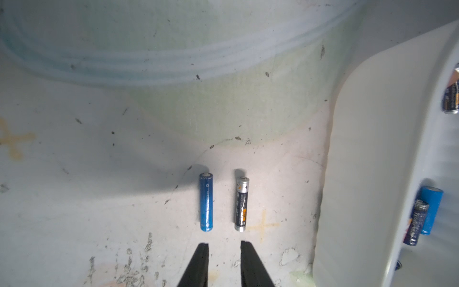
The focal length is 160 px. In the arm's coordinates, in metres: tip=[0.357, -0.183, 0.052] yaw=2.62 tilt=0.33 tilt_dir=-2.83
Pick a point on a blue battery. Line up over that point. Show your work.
Blue battery: pixel (206, 177)
Going straight down, the gripper lands at: (214, 205)
Error right in the image ≈ -0.007 m
Error up in the image ≈ 0.026 m
Image right, in the arm's axes = (cos(yaw), sin(yaw)) = (cos(2.62), sin(2.62)) = (-0.867, 0.498)
Image up, in the arm's axes = (-sin(yaw), cos(yaw)) = (-0.498, -0.867)
Move = error right × image right + error up × image up = -0.007 × (-0.867, 0.498) + 0.026 × (-0.498, -0.867) = (-0.007, -0.026) m
Target = tip + move = (0.357, -0.183) + (-0.007, -0.026) = (0.350, -0.209) m
Length of the move = √((-0.007)² + (-0.026)²) = 0.027 m
Already lined up (within 0.02 m)? 0.027 ≥ 0.02, so no
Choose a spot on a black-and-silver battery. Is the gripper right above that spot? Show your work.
Black-and-silver battery: pixel (243, 180)
Going straight down, the gripper lands at: (214, 205)
Error right in the image ≈ 0.022 m
Error up in the image ≈ 0.021 m
Image right, in the arm's axes = (cos(yaw), sin(yaw)) = (cos(2.62), sin(2.62)) = (-0.867, 0.498)
Image up, in the arm's axes = (-sin(yaw), cos(yaw)) = (-0.498, -0.867)
Move = error right × image right + error up × image up = 0.022 × (-0.867, 0.498) + 0.021 × (-0.498, -0.867) = (-0.030, -0.007) m
Target = tip + move = (0.357, -0.183) + (-0.030, -0.007) = (0.327, -0.190) m
Length of the move = √((-0.030)² + (-0.007)²) = 0.031 m
Lined up (within 0.02 m)? 0.031 ≥ 0.02, so no
